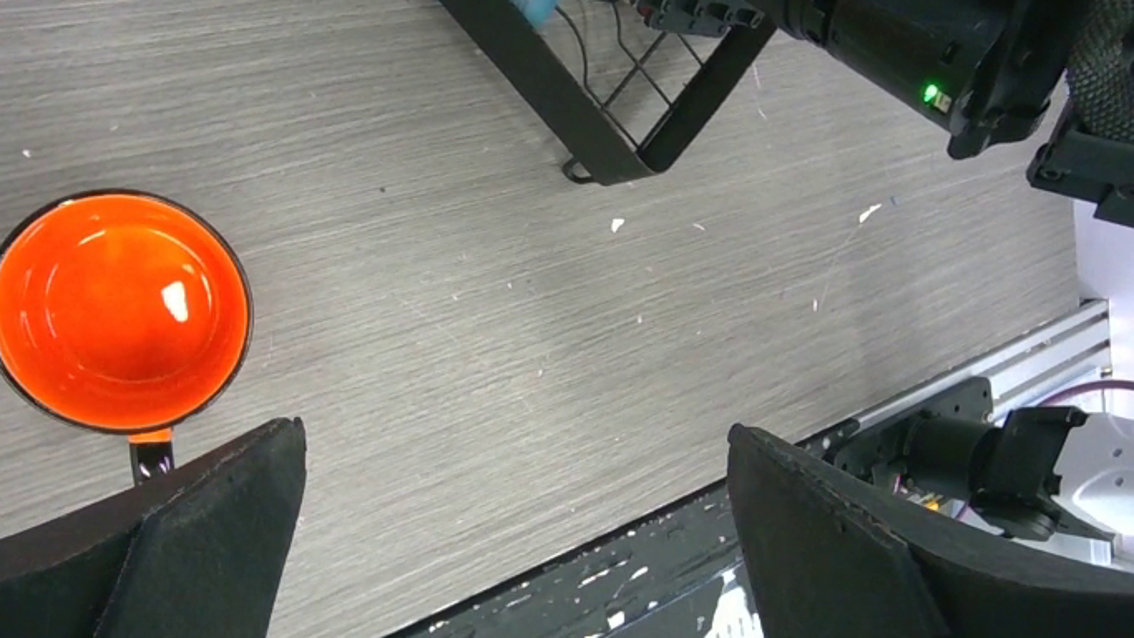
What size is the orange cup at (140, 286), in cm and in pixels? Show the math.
Physical span ≈ 8.7 cm
Edges: (45, 411), (196, 215)
Span in the image = √((196 - 45)² + (411 - 215)²) = 247 px
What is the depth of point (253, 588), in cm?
12.0
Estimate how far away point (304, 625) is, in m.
0.385
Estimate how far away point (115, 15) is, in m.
0.321
